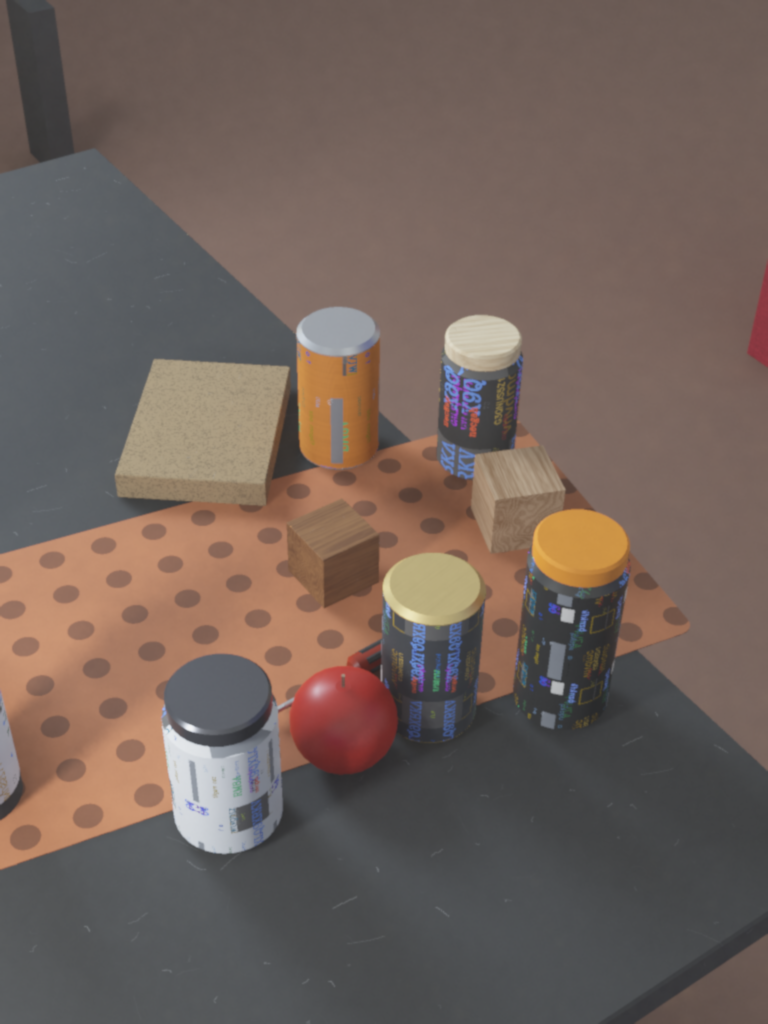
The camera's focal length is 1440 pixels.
Query: Based on this photo, what's the distance between the surface at (204, 954) and the jar at (478, 391)? Report lengths in centimeters.
Result: The surface at (204, 954) and the jar at (478, 391) sit about 47.9 centimeters from each other.
Query: Which is at less depth: the box at (205, 433) or the surface at (204, 954)?
Result: For the box at (205, 433) versus the surface at (204, 954), closer to the camera is the surface at (204, 954).
Query: Between the jar at (478, 391) and the surface at (763, 293), how much farther out is the latter? Report lengths in centimeters.
Result: Depth-wise, the surface at (763, 293) exceeds the jar at (478, 391) by 149.2 centimeters.
Query: What is the distance between the camera and the can at (338, 387)? Report lengths in centimeters.
Result: Along the camera's viewing axis, the can at (338, 387) is 113.3 centimeters out.
Query: Distance of the can at (338, 387) relative to the box at (205, 433)? Report lengths in centimeters.
Result: The Euclidean distance from the box at (205, 433) to the can at (338, 387) measures 13.0 centimeters.
Query: i need the depth for the surface at (498, 500)
Report lengths in centimeters.
Result: The range from the camera to the surface at (498, 500) is 108.4 centimeters.
Query: The surface at (414, 695) closer than 170 centimeters to the lens? Write 1 for yes and 0 for no.
Result: 1
Query: Can you tell how far the surface at (486, 494) is from the camera? Report lengths in centimeters.
Result: The surface at (486, 494) sits 110.6 centimeters from the camera.
